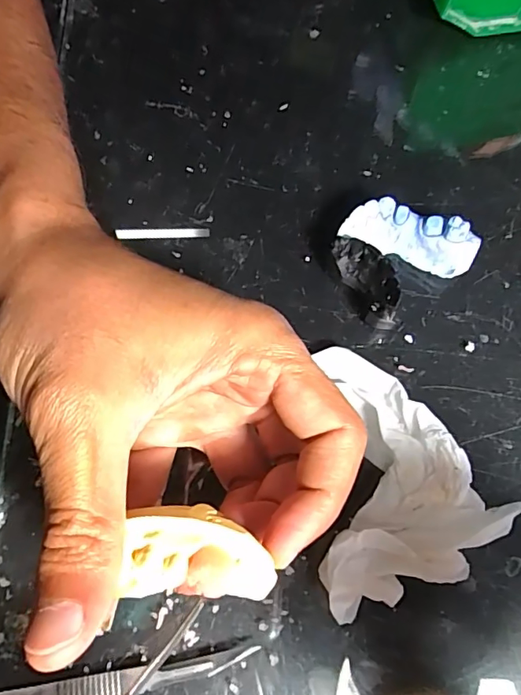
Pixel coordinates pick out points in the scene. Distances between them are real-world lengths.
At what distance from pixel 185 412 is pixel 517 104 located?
308mm

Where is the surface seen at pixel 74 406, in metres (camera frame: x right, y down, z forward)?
(-0.048, 0.015, 0.128)

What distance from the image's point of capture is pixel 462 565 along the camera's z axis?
0.179 meters

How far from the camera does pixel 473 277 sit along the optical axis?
24.2 cm

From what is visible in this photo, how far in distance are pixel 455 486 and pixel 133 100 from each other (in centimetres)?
25.3

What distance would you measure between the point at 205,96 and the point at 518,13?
18.7 cm

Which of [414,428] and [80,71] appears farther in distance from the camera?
[80,71]

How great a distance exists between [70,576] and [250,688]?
0.339 feet

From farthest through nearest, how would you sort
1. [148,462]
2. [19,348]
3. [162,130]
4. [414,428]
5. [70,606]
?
[162,130]
[414,428]
[148,462]
[19,348]
[70,606]

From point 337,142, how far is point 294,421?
0.173m

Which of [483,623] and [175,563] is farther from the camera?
[483,623]

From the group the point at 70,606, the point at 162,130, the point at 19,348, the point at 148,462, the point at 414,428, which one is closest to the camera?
the point at 70,606

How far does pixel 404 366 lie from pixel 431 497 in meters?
0.059

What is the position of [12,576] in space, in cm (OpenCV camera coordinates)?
(-9.7, 8.9, 19.4)

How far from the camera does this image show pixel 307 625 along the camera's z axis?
190 millimetres

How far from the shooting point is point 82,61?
282 mm

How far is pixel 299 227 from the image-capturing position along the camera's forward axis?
249 millimetres

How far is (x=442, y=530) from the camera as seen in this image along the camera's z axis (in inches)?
7.31

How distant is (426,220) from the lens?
230mm

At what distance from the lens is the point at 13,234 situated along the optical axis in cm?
15.6

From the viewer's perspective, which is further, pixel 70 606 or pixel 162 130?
pixel 162 130

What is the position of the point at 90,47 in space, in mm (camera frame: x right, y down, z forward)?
(-97, -170, 283)

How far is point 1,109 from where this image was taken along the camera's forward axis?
18.1 centimetres
